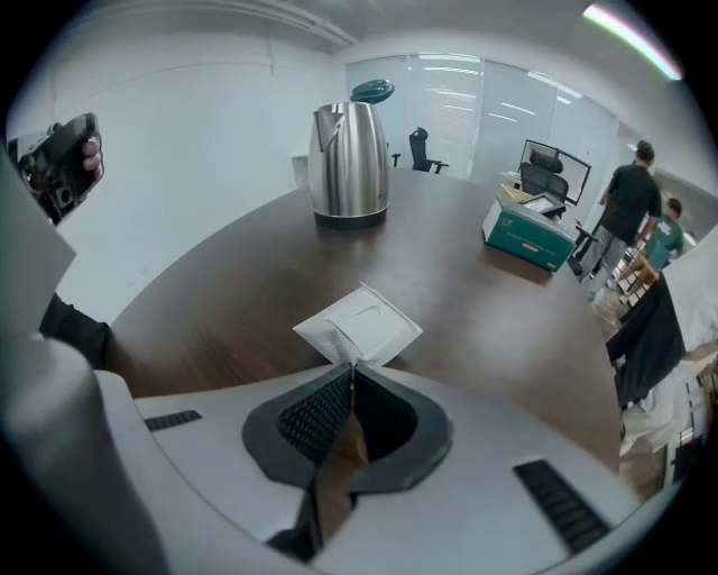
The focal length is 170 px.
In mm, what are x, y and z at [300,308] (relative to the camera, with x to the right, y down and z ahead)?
(-63, 28, 182)

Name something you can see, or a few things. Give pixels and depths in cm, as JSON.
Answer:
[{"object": "kettle", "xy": [350, 163], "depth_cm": 22.5}, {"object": "dark brown wooden table", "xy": [224, 292], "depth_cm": 20.1}]

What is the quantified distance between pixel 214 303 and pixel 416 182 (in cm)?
71.2

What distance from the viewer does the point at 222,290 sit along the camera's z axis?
8.01 inches

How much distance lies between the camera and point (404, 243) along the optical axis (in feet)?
0.878

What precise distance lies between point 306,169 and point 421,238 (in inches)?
119.65

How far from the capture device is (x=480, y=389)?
0.380 feet

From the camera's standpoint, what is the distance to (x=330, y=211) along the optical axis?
0.928 feet

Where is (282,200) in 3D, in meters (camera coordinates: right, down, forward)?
(-0.222, -0.247, 0.453)

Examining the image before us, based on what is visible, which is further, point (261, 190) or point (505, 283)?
point (261, 190)

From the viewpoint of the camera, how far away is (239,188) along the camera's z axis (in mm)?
1765

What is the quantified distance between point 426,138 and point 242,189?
2859mm

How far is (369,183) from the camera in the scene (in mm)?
252

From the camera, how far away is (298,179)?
248.1 cm

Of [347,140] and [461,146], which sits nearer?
[347,140]

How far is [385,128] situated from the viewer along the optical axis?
2.302 meters

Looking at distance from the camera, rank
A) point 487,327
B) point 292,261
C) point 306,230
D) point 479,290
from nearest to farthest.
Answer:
point 487,327 → point 479,290 → point 292,261 → point 306,230

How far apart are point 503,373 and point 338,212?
313 millimetres
